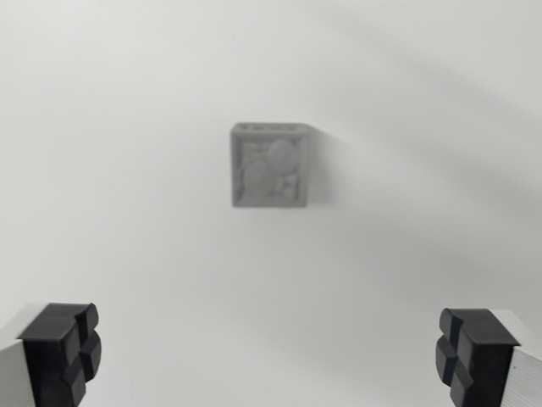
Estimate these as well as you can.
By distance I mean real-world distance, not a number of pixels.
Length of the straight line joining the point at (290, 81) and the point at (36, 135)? 20.2 cm
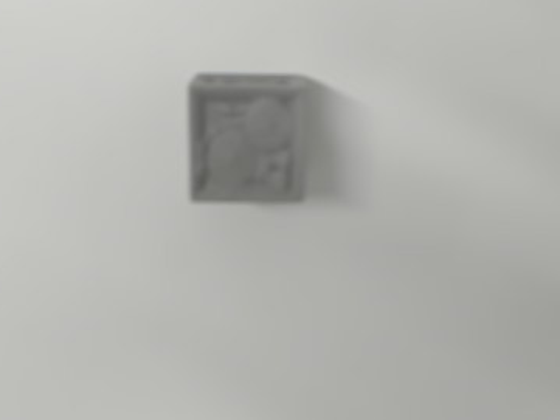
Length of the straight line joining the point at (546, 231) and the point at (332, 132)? 12.7 cm
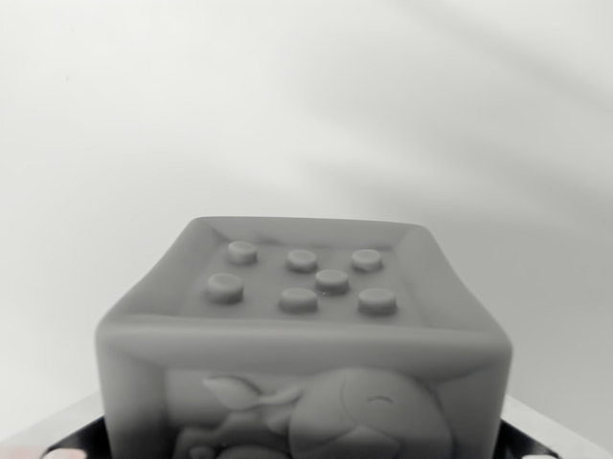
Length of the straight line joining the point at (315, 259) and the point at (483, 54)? 15.6 cm
